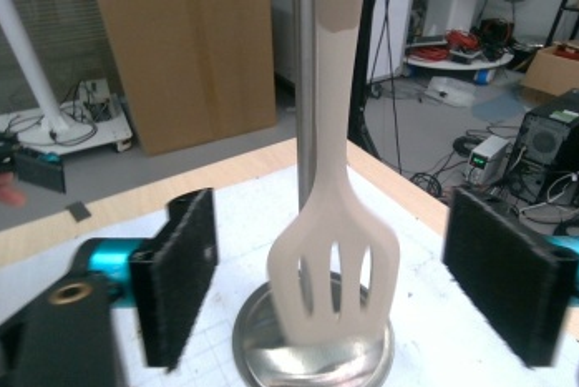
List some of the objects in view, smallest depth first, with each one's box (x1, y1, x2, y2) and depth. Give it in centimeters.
1. white power supply box: [465, 136, 509, 184]; 150.6 cm
2. cardboard box: [98, 0, 275, 154]; 172.4 cm
3. red cable bundle: [446, 30, 479, 51]; 252.5 cm
4. red cable bundle: [411, 47, 450, 61]; 258.8 cm

